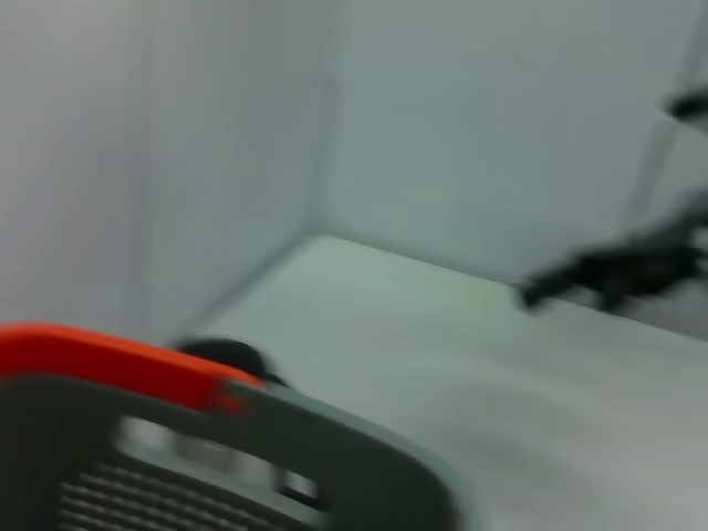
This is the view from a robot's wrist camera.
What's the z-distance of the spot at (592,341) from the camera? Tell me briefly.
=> Close to 75.6cm.
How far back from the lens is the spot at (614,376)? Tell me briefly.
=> Looks like 69.8cm.
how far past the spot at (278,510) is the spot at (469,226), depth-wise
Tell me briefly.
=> Around 53.7cm deeper.
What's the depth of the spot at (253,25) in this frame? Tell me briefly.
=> Depth: 61.6cm.
